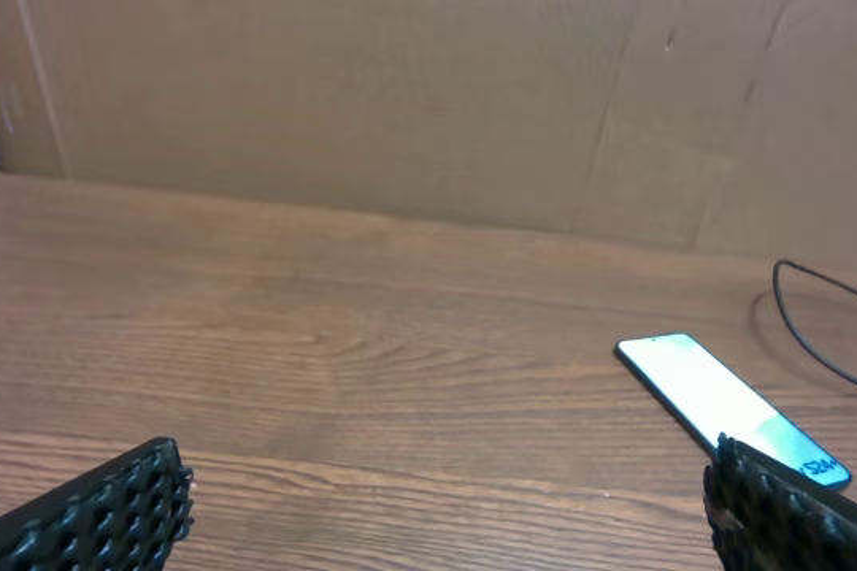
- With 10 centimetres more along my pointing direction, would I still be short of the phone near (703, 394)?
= Yes
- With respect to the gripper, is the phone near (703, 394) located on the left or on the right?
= right
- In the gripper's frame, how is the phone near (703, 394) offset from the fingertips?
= Right 19.9 centimetres; down 16.6 centimetres; forward 23.5 centimetres
